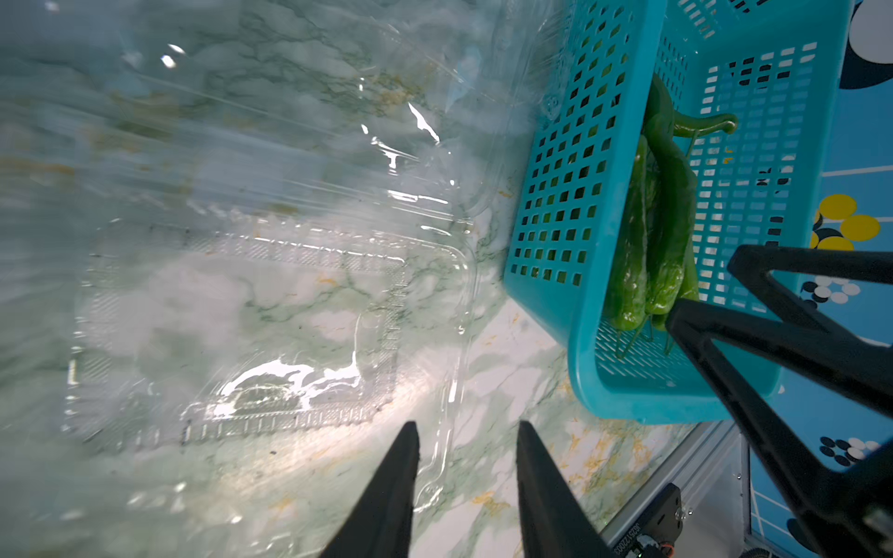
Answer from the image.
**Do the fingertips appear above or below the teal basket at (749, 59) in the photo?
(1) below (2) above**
1

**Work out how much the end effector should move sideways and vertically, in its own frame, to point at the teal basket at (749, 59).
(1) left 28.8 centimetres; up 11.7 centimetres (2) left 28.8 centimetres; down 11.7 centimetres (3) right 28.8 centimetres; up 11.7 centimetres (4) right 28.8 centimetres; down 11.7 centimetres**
3

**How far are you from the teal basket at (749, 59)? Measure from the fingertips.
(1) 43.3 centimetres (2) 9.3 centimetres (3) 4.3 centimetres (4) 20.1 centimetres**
1

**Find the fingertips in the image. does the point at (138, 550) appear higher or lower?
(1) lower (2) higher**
1

